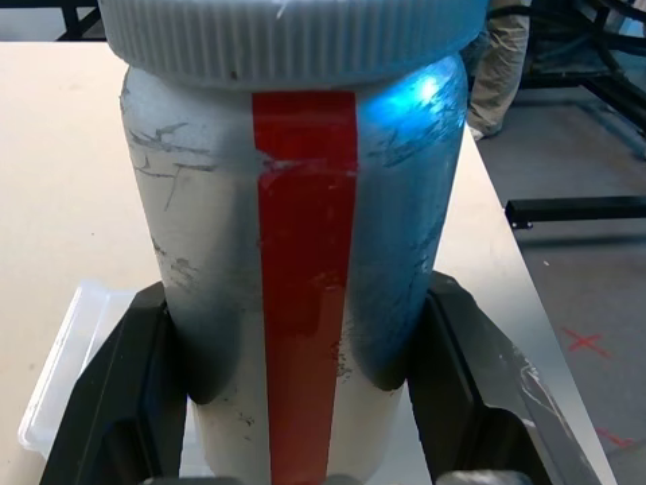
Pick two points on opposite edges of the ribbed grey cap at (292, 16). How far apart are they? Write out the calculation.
Real size ≈ 5.5 cm
Edge pixels: (102, 16), (483, 16)
Apparent size = 483 − 102 = 381 px
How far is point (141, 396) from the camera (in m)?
0.094
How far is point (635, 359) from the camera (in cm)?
112.0
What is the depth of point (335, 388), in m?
0.109
